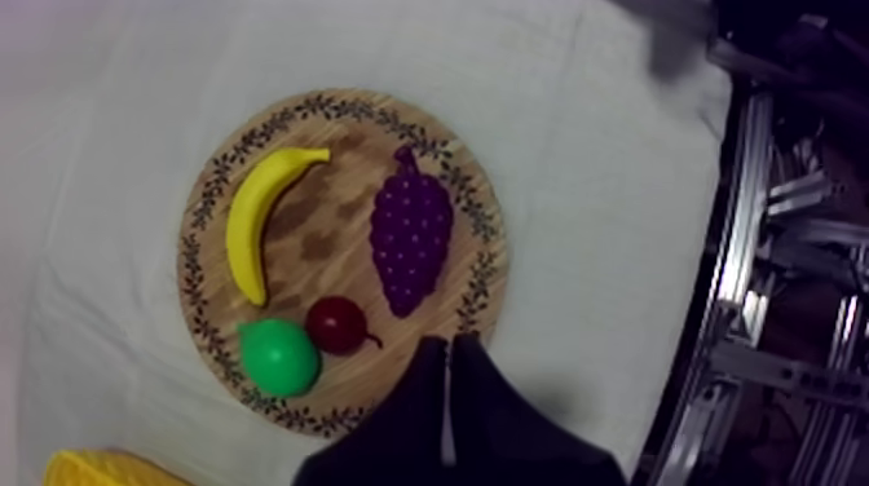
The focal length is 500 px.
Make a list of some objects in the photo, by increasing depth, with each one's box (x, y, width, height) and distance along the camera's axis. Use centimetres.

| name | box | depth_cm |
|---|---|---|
| green toy lime | [239, 318, 82, 79] | 39.5 |
| purple toy grapes | [370, 146, 83, 172] | 39.7 |
| red toy cherry | [305, 296, 78, 59] | 40.6 |
| metal frame | [649, 90, 220, 396] | 41.4 |
| yellow object | [226, 149, 104, 156] | 43.7 |
| round wooden board | [177, 89, 331, 348] | 46.1 |

